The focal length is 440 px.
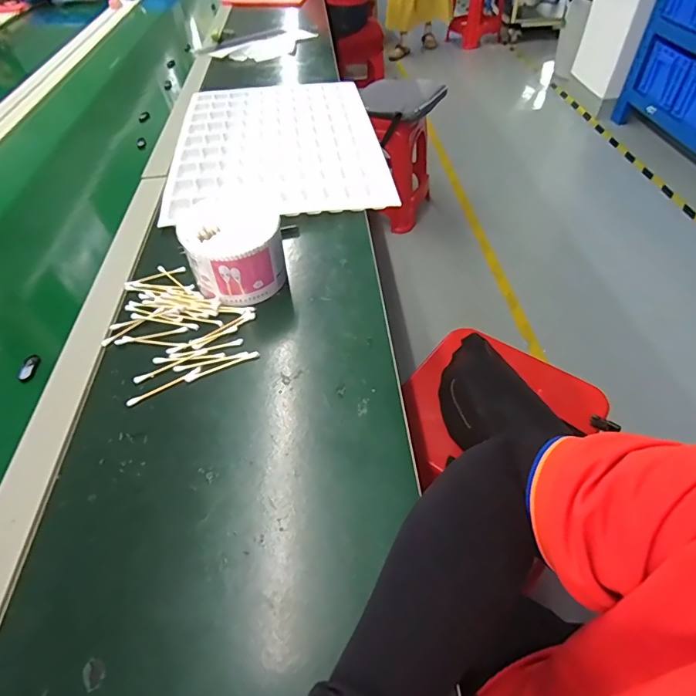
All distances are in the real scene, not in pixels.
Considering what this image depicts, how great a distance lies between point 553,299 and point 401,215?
2.327ft

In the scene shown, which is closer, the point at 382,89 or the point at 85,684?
the point at 85,684

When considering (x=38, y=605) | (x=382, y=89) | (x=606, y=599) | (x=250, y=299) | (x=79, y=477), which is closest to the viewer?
(x=606, y=599)

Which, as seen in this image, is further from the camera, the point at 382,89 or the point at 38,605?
the point at 382,89

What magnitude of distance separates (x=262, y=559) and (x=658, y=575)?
24.6cm

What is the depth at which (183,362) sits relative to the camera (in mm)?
442

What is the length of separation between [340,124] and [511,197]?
4.974 ft

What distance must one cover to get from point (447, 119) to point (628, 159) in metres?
0.967

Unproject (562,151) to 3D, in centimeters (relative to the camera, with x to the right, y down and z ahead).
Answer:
(110.2, -101.1, 226.9)

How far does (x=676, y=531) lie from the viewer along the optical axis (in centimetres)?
21.8

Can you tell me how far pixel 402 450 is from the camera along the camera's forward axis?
37.5cm

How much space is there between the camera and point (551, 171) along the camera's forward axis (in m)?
2.116

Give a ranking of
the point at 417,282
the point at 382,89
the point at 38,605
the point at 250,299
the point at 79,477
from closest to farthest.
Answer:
the point at 38,605 → the point at 79,477 → the point at 250,299 → the point at 382,89 → the point at 417,282

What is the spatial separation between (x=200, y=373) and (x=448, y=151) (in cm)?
216.3

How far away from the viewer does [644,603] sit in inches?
9.16

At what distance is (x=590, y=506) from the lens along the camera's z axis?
0.825ft

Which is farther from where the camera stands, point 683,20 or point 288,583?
point 683,20

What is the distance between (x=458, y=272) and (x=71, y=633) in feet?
5.723

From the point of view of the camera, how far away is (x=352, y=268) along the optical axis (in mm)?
537

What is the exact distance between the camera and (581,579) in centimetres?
25.5

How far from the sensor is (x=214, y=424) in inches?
15.67

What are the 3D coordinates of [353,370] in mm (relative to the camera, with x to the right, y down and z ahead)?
(5, 22, 435)

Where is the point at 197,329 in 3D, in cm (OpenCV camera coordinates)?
(-16.2, -1.9, 47.3)
